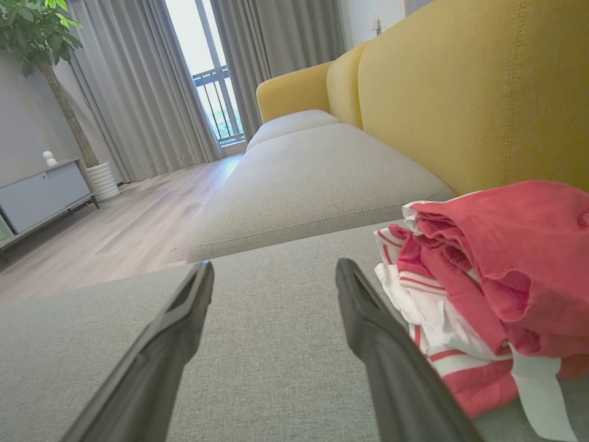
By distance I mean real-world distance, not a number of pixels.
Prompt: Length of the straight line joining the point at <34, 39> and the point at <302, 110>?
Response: around 2.39 meters

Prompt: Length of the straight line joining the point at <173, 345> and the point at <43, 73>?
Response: around 3.75 meters

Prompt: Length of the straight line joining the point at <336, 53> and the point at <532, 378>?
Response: around 3.70 meters

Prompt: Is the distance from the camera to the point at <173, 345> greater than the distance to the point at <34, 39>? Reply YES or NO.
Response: NO

